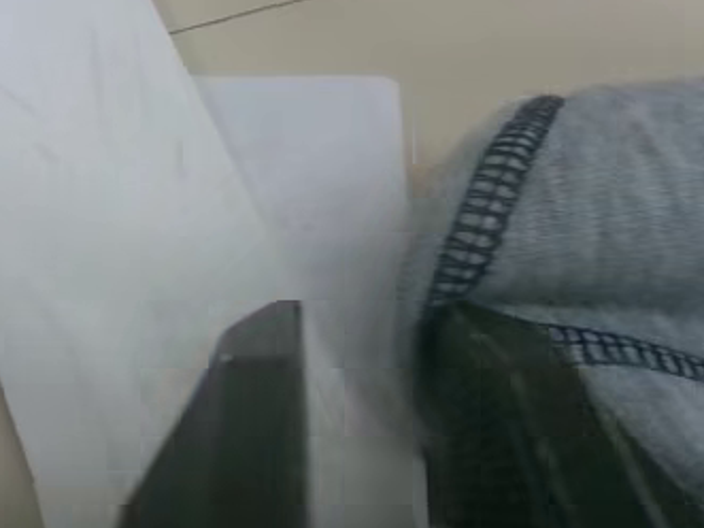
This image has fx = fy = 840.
**Please report the distance between the lens and point x=147, y=62. (Unit: cm) Tell me briefly.**
12.5 centimetres.

**What's the distance between the white paper care tag at x=56, y=162 and point x=77, y=81 in cm? Tell me briefly.**
I get 1.4 centimetres.

**is the camera less than 20 centimetres away from the white paper care tag at x=56, y=162**
yes

**How far do you reckon point x=241, y=233 is from point x=226, y=269 in cm? Tell me briefly.**
It's about 0.6 centimetres.

**What's the range from the camera to point x=241, y=233 in cm? Tell me briefly.**
Roughly 11.6 centimetres from the viewpoint.

**farther from camera: point x=626, y=220 or point x=77, y=81? Tell me briefly.**
I think point x=77, y=81.

**How much distance lies between point x=115, y=418 and point x=337, y=382, point to point in cm? Tell me briefly.**
The distance is about 2.9 centimetres.

